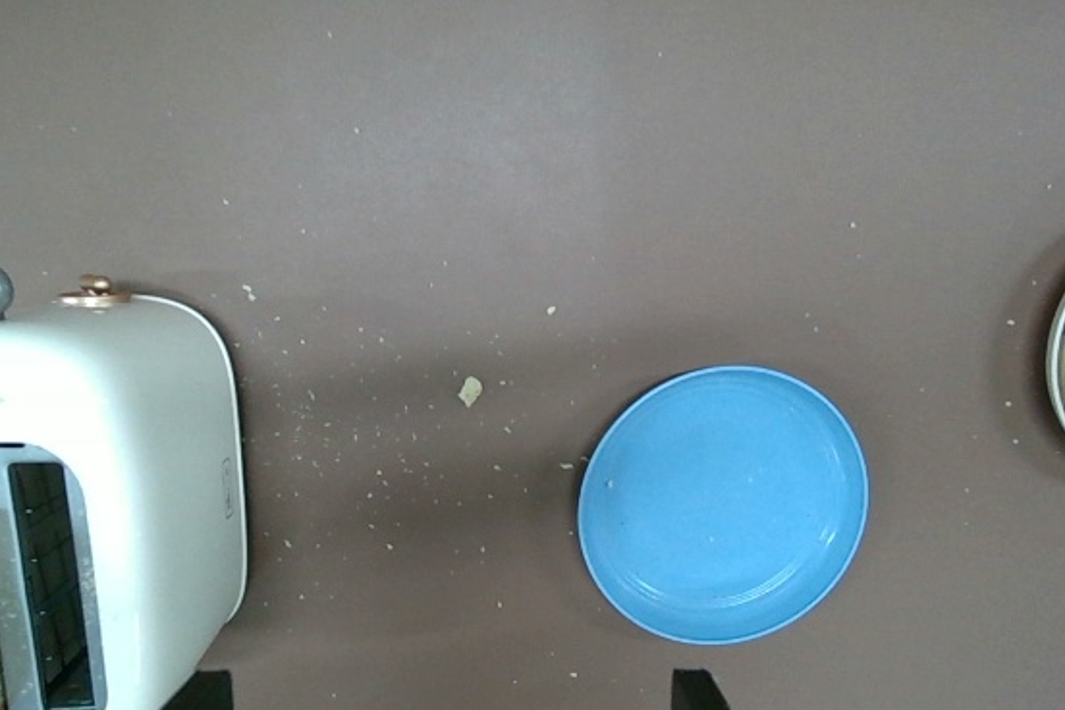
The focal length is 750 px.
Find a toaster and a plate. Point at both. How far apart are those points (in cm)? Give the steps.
Toaster: at (85, 409), depth ≈ 33.2 cm
Plate: at (724, 491), depth ≈ 51.7 cm
Offset in the image plane ≈ 34.5 cm
Depth offset = 51.7 - 33.2 = 18.5 cm
Straight-line distance = √(offset in the image plane² + depth offset²) = √(34.5² + 18.5²) = 39.1 cm
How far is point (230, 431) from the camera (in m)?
0.470
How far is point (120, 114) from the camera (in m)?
0.452
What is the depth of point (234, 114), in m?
0.455
